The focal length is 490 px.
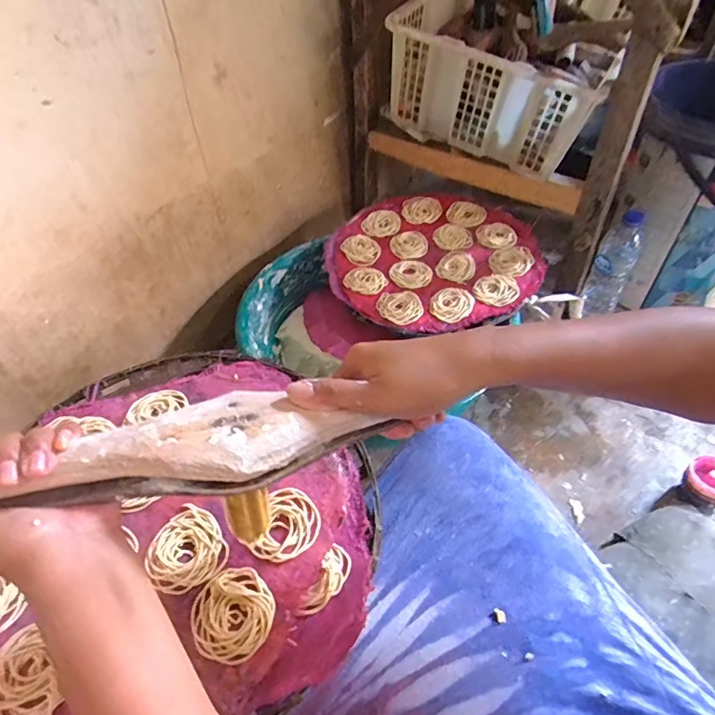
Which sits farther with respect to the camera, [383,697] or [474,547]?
[474,547]

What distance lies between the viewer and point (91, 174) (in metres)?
0.612

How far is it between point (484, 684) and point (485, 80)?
2.530ft

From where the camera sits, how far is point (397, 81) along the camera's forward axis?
82.6 centimetres

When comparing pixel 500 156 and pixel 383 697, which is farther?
pixel 500 156

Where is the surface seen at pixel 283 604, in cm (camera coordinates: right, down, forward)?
(-6.0, 20.2, 40.3)

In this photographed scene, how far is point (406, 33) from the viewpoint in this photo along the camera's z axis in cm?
74.8

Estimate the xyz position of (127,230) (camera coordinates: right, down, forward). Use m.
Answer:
(-0.317, -0.175, 0.682)

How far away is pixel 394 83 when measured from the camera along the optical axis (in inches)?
32.96

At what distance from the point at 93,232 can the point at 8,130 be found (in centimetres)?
14.3

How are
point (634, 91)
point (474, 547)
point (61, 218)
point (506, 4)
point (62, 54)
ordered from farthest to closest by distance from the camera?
point (506, 4) → point (634, 91) → point (61, 218) → point (62, 54) → point (474, 547)

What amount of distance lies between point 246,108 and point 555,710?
838 mm

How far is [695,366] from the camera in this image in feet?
1.055

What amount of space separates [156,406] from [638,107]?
724 millimetres

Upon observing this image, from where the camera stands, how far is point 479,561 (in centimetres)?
47.2

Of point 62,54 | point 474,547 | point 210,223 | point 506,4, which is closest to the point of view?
point 474,547

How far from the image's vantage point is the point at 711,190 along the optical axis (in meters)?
0.742

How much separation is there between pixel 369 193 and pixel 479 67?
368mm

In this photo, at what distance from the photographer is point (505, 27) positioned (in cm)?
85.2

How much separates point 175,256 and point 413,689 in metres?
0.652

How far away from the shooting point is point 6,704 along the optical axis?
358 mm

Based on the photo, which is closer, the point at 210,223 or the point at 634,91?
the point at 634,91

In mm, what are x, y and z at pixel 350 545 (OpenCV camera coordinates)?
(-6, 167, 439)
